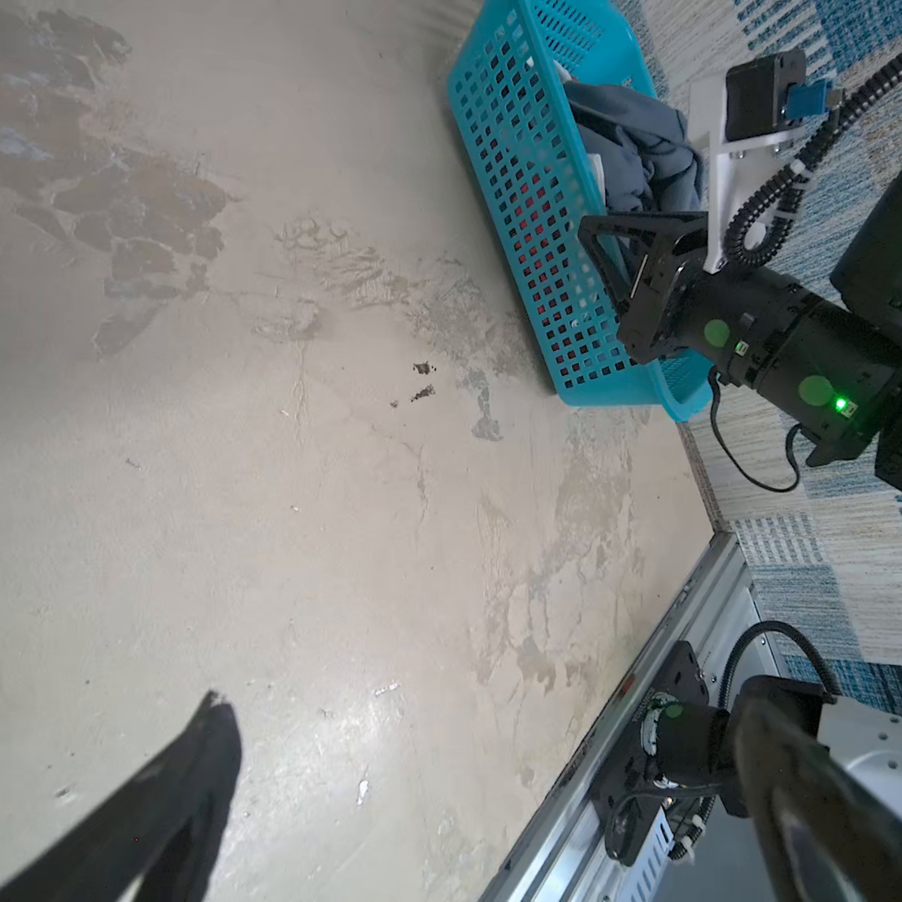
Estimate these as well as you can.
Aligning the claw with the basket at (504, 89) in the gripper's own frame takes 2 centimetres to the right and 14 centimetres up.
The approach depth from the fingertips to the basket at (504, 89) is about 40 centimetres.
